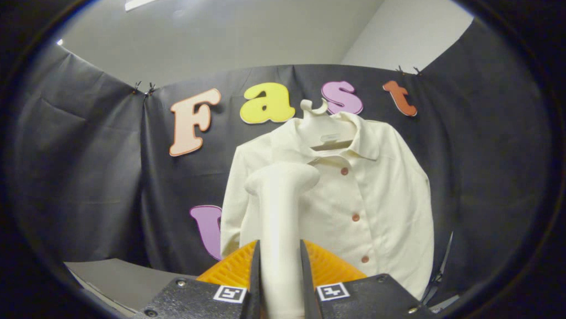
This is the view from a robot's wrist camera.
Operator: How much distance lies between the cream button-up shirt at pixel (367, 200) and the white garment steamer at pixel (279, 223), point to point?
A) 124 millimeters
B) 234 millimeters
C) 442 millimeters
Robot: B) 234 millimeters
Operator: Tell me the distance between the camera and the cream button-up shirt at pixel (367, 200).
A) 301 millimeters
B) 184 millimeters
C) 493 millimeters
D) 809 millimeters
Robot: A) 301 millimeters
Operator: i need the depth for the white garment steamer at pixel (279, 223)
A) 132 millimeters
B) 267 millimeters
Robot: A) 132 millimeters
Operator: Which is at less depth: pixel (181, 229) or pixel (213, 91)?
A) pixel (181, 229)
B) pixel (213, 91)
Robot: A) pixel (181, 229)
